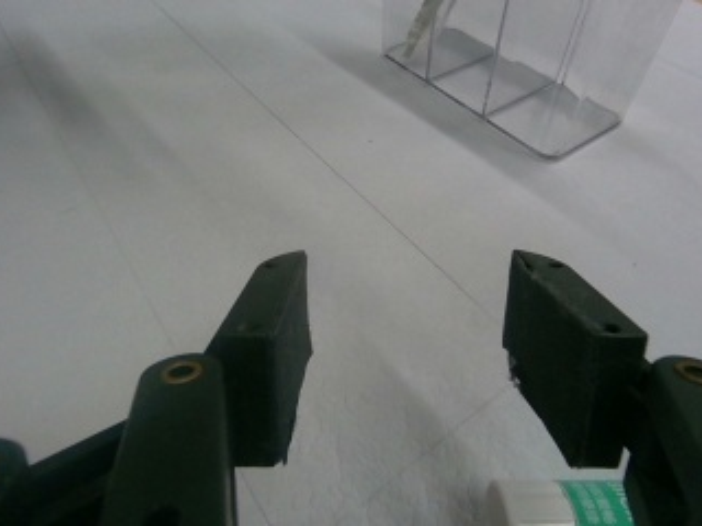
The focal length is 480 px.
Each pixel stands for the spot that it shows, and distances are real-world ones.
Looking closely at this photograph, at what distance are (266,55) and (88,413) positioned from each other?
0.217 meters

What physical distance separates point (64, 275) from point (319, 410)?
0.110 meters

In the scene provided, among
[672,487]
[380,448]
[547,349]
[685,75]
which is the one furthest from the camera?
[685,75]

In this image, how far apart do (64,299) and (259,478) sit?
98 mm

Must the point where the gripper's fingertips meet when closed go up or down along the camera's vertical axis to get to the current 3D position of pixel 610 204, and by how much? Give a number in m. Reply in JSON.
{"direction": "up", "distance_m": 0.031}

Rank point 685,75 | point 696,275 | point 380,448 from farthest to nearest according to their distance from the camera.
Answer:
point 685,75, point 696,275, point 380,448

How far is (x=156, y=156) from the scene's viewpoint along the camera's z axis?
22.2cm

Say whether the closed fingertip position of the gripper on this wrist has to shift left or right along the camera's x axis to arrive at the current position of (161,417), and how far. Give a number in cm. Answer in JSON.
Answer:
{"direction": "left", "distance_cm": 3.6}

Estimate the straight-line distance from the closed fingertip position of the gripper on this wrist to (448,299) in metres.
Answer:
0.060

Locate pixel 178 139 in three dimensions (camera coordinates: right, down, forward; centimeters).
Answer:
(-8.2, -5.9, 22.9)

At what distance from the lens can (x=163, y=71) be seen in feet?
0.891

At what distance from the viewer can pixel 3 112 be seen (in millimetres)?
247

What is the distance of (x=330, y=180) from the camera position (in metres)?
0.208

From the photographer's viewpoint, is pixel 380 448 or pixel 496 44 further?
pixel 496 44

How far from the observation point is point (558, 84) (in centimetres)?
19.0

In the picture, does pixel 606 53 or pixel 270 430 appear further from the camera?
pixel 606 53

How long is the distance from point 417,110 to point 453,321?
0.411 feet

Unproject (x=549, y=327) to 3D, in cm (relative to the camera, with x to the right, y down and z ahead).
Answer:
(3.5, 1.1, 8.2)

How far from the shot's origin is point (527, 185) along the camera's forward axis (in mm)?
205

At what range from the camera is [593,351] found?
0.229 ft

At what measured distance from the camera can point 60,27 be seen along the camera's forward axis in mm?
307

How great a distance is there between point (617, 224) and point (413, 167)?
0.088 m

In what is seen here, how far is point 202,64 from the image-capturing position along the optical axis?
0.274 metres

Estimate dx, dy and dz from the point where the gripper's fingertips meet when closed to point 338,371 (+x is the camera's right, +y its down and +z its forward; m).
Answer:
(-0.016, 0.028, 0.039)

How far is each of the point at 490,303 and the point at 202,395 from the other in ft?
0.407

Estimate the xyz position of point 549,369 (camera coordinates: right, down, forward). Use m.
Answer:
(0.035, 0.019, 0.082)

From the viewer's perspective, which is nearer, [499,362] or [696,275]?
[499,362]
